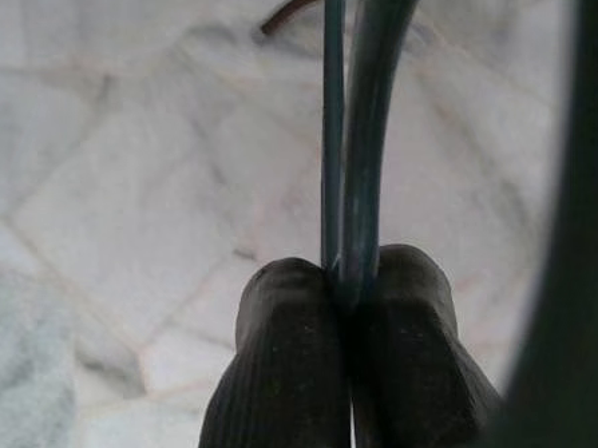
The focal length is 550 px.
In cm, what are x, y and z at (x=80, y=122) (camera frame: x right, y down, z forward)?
(-35.3, -16.3, 87.2)

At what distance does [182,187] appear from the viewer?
0.811m

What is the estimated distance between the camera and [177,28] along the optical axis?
89.9 cm

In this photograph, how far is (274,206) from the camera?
0.777 meters

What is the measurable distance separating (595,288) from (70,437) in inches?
31.11

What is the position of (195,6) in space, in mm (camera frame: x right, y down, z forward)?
(-173, -361, 907)

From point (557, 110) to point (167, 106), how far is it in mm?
577

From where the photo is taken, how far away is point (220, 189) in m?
0.801

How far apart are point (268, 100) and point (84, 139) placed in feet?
0.984

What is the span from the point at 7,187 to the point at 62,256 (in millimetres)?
160

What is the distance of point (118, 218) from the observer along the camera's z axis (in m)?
0.812

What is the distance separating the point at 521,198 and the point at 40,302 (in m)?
0.701

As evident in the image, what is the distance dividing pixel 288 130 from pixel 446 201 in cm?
25.3

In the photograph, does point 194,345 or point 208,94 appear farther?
point 208,94

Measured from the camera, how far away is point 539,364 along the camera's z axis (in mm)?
77

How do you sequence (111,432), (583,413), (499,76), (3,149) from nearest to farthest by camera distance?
(583,413)
(111,432)
(499,76)
(3,149)

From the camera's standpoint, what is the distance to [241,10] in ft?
2.925

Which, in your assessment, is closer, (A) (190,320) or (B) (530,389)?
(B) (530,389)

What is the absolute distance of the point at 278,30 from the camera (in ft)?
2.809

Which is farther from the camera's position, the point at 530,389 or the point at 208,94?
the point at 208,94

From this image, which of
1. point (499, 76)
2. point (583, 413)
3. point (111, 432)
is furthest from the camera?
point (499, 76)

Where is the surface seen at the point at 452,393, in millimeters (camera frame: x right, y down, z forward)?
(19, 22, 68)

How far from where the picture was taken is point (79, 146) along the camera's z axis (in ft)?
2.821
